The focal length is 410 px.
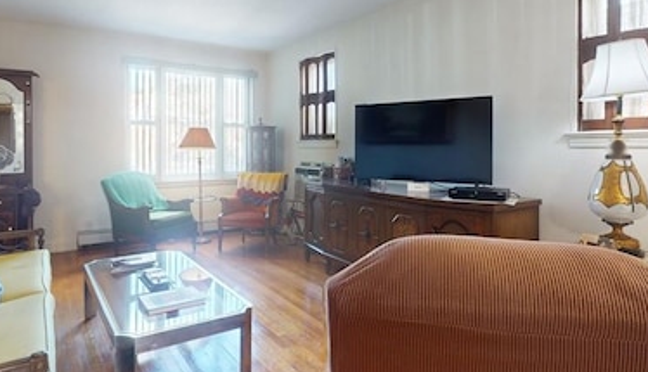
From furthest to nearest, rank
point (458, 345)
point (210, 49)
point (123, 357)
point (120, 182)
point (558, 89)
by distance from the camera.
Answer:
point (210, 49), point (120, 182), point (558, 89), point (123, 357), point (458, 345)

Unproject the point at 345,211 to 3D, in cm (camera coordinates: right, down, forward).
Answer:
(18, 22, 382)

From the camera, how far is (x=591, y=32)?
2.66m

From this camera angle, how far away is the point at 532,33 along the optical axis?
2883 millimetres

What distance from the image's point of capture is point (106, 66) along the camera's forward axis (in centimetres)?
453

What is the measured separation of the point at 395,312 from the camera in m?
0.71

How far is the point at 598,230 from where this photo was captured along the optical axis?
2.79 m

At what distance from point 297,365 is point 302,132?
130 inches

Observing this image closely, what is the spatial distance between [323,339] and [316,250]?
1564mm

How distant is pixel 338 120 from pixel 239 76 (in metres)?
1.85

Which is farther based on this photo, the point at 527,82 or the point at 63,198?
the point at 63,198

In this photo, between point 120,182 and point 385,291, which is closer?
point 385,291

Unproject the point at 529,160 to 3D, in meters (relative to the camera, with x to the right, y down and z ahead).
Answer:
(1.44, -0.20, 3.03)

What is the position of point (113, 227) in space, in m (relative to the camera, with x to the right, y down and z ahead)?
(-2.20, 0.42, 4.16)

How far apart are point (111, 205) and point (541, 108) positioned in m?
3.95

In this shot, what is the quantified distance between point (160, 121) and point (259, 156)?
1353 millimetres

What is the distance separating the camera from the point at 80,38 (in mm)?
4348

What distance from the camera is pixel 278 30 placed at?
15.1 feet

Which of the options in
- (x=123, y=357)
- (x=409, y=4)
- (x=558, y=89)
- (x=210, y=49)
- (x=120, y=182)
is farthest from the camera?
(x=210, y=49)

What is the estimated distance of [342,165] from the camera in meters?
4.35

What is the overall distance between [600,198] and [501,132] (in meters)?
1.03

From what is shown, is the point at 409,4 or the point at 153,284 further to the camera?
the point at 409,4

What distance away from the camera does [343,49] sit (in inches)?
175
